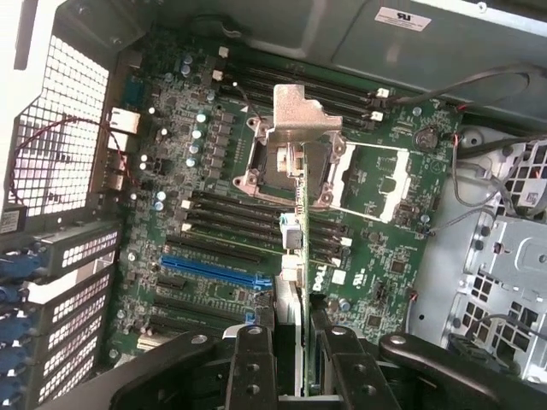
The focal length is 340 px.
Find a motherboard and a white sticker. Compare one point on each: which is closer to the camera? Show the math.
Motherboard: pixel (211, 194), depth ≈ 31.1 cm
White sticker: pixel (396, 17), depth ≈ 20.0 cm
Comparison: 20.0 < 31.1
Answer: white sticker
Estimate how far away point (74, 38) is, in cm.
21.4
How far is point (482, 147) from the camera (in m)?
0.329
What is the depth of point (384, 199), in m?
0.318
